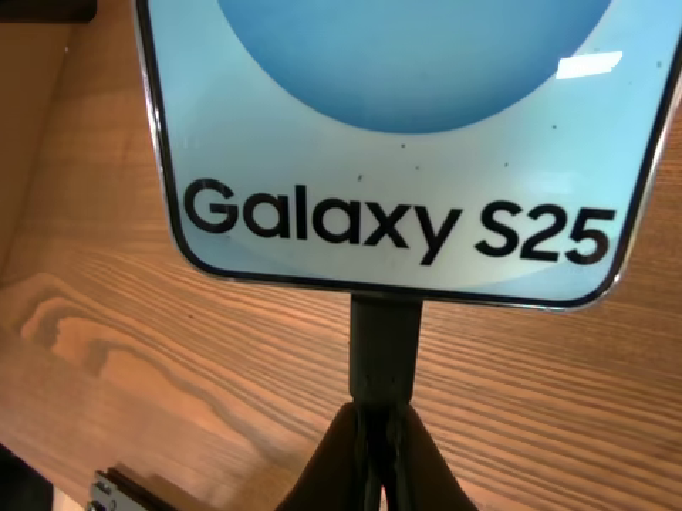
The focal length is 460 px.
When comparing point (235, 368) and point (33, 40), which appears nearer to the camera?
point (235, 368)

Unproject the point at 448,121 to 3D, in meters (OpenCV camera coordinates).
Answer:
(0.014, -0.018, 0.059)

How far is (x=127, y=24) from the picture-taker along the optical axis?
0.71m

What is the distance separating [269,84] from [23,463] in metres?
0.76

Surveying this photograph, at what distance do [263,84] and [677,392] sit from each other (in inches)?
11.81

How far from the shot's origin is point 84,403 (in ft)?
1.90

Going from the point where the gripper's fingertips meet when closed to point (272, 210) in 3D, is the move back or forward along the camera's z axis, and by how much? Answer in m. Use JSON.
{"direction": "back", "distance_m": 0.024}

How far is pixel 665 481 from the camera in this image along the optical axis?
0.25 meters

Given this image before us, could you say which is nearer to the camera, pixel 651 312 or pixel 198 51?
pixel 198 51

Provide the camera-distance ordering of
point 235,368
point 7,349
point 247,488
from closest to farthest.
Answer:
1. point 247,488
2. point 235,368
3. point 7,349

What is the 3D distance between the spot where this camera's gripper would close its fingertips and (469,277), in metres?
0.04

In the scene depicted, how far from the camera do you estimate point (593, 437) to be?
0.27 meters

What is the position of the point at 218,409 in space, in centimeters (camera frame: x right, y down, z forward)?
(-11.8, 14.9, 45.6)

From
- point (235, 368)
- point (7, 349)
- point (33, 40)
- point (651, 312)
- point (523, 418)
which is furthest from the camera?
point (33, 40)

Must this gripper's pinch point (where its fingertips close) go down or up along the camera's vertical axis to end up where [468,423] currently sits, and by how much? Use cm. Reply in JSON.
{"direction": "down", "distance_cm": 8.4}

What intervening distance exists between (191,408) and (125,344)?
0.452ft

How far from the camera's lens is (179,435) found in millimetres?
478

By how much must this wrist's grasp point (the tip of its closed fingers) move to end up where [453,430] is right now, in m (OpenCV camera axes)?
(0.073, 0.091, 0.228)

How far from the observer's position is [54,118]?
0.78m

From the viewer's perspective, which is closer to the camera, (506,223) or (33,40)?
(506,223)

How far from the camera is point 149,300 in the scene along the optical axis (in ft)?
1.80

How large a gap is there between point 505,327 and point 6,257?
2.615 feet

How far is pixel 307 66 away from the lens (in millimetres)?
60

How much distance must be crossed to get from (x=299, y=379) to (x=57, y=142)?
1.997 ft

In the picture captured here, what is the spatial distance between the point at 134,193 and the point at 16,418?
0.35 metres

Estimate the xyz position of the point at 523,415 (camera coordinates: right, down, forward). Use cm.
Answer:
(12.2, 10.7, 29.9)

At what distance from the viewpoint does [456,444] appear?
320 millimetres
